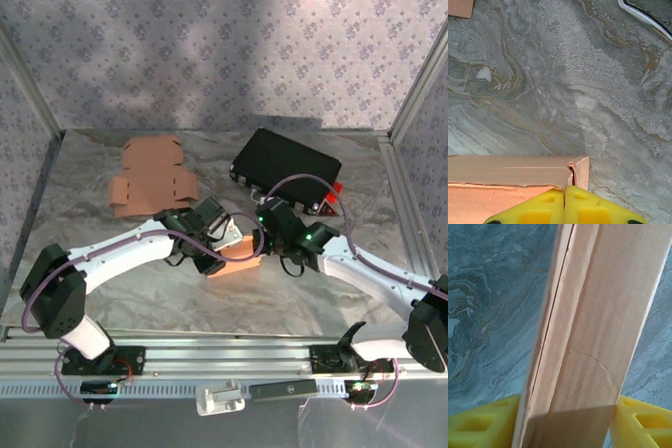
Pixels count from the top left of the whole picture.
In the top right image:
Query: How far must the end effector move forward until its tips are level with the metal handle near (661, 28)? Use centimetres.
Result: about 16.9 centimetres
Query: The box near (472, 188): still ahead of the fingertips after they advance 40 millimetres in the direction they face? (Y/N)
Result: N
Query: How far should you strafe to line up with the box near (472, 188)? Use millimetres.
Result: left 51 millimetres
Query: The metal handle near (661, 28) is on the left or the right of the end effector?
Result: right
